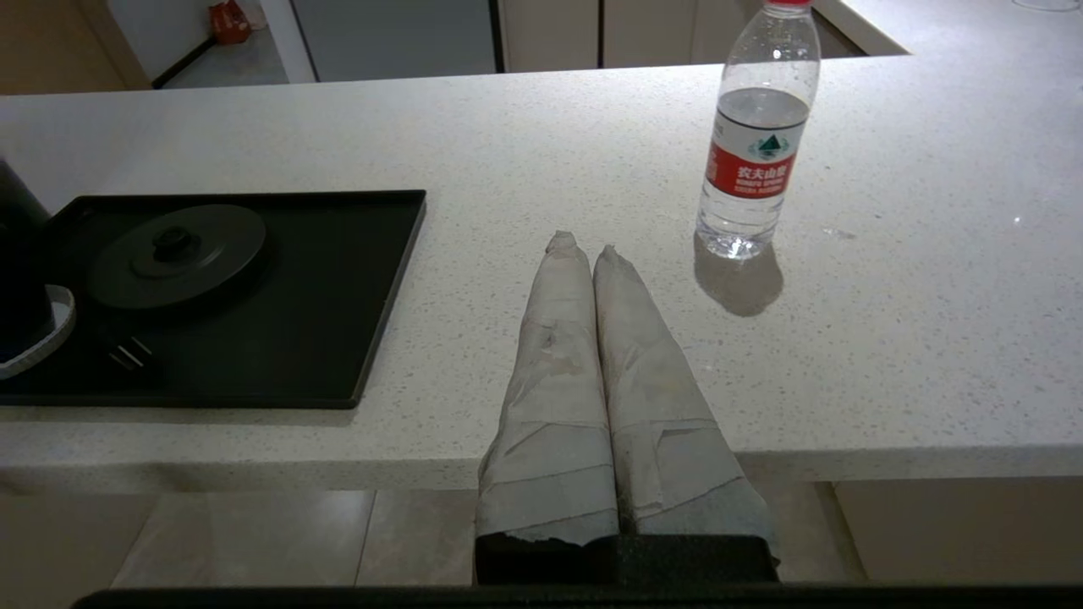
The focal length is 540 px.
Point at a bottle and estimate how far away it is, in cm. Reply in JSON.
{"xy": [772, 62], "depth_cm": 33.6}
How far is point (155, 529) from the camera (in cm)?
112.6
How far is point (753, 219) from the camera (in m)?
0.406
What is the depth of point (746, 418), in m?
0.335
